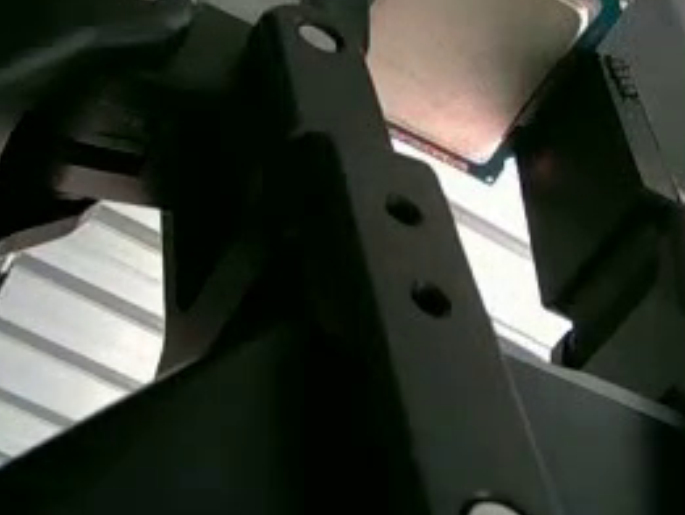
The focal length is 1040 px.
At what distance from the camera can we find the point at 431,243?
8.7 cm

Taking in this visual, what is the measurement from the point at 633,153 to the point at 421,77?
3.6 cm

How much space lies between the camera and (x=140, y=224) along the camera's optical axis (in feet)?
1.382

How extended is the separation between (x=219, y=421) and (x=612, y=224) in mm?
70

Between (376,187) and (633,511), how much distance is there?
1.29 inches

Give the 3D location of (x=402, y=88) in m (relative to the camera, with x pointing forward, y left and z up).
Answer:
(0.153, -0.009, 0.025)

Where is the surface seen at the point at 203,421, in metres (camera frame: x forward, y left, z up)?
(0.073, 0.009, -0.011)

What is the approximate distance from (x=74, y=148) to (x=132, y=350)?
1.206ft

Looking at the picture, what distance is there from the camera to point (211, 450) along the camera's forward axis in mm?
71

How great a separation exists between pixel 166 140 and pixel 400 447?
51 mm

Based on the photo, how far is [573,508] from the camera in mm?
79

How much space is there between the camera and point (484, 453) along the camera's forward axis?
7.1 cm

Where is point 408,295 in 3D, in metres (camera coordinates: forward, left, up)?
(0.080, -0.005, -0.003)

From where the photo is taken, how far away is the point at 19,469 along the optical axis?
0.066 metres

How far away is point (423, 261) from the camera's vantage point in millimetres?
85

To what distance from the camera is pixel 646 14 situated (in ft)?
0.924

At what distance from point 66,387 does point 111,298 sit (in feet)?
0.202

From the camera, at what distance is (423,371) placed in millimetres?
74
